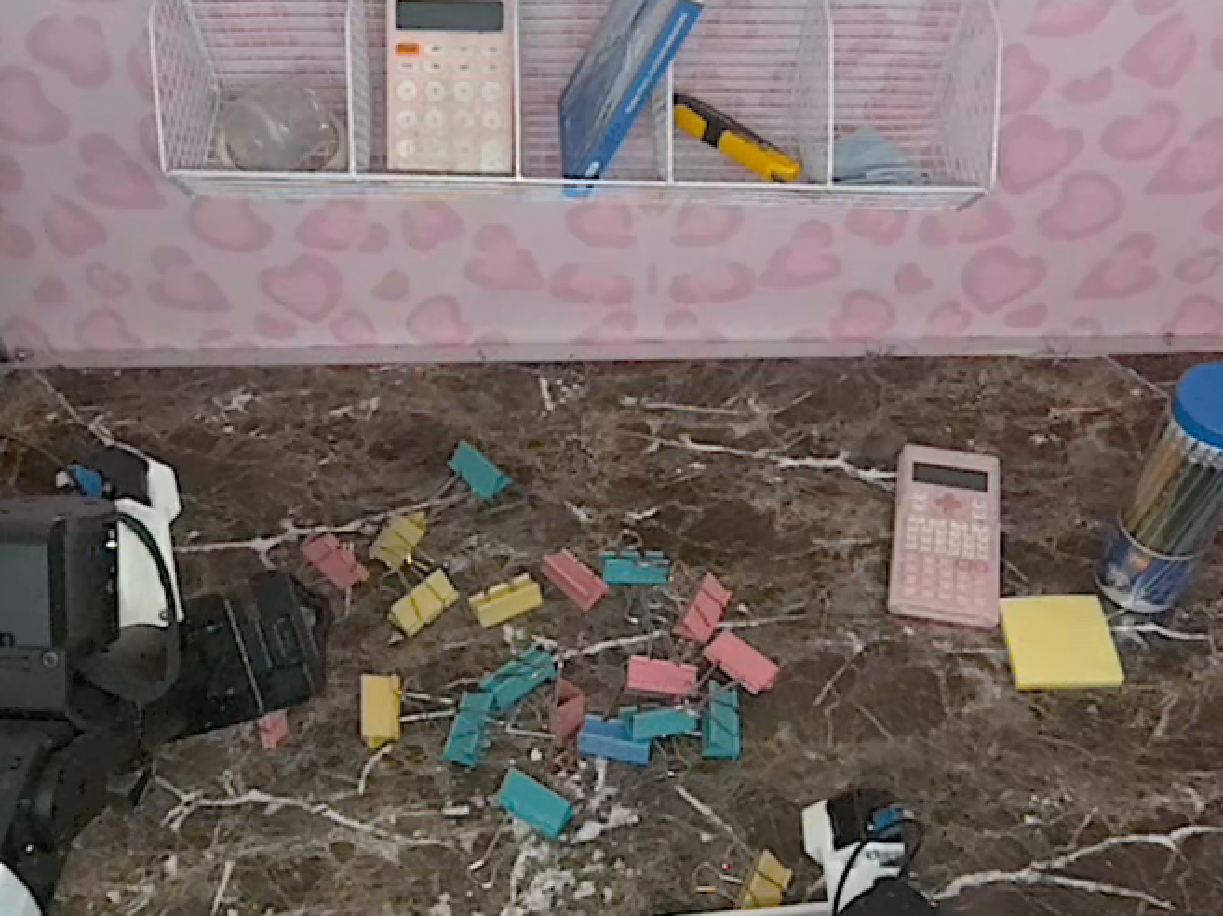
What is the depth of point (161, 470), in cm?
71.5
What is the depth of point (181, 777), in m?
0.979
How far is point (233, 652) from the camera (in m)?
0.670
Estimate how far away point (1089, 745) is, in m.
0.987
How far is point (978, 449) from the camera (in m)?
1.162
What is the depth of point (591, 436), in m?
1.177
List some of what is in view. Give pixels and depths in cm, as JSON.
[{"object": "pink calculator", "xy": [944, 538], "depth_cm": 108.2}, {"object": "yellow sticky note pad", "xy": [1052, 645], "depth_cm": 103.5}, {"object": "pencil jar blue lid", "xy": [1222, 419], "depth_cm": 91.3}]
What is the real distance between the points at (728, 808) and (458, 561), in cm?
28.9
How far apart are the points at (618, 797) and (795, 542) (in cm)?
26.4
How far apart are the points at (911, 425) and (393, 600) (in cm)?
46.0
